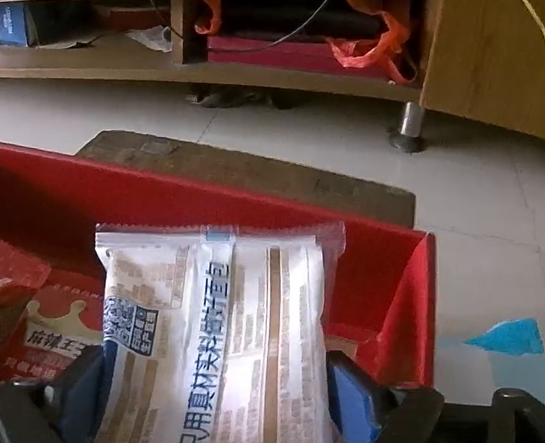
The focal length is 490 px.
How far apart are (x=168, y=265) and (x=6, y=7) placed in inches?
36.86

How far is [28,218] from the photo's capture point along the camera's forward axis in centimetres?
25.7

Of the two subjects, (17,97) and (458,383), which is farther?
(17,97)

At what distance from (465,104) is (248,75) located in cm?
34.9

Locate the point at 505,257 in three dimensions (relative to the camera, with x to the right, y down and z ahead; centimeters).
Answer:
(35.0, 4.9, 67.4)

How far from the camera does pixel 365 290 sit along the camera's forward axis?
0.230m

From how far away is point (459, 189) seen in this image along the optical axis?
78.6 cm

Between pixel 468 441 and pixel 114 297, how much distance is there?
10.7 centimetres

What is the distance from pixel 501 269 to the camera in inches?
25.83

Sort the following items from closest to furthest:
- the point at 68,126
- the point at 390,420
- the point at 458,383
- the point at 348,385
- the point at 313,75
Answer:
the point at 390,420
the point at 348,385
the point at 458,383
the point at 313,75
the point at 68,126

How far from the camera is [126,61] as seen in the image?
81.7 centimetres

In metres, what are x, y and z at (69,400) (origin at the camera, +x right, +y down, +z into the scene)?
(-0.043, 0.039, 0.094)

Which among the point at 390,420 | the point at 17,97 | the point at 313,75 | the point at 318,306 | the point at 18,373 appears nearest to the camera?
the point at 390,420

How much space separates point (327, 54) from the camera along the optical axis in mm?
743

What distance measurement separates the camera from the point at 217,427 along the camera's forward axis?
119mm

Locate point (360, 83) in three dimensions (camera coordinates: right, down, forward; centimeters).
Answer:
(14.3, -21.9, 75.7)

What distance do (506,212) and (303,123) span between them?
0.398 metres

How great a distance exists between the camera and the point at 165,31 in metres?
0.841

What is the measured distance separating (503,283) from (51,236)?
1.946 feet

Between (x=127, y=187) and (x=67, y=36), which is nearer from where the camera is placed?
(x=127, y=187)

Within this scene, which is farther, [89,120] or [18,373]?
[89,120]

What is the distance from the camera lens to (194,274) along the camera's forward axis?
146mm

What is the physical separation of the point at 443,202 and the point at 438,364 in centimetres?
56.8
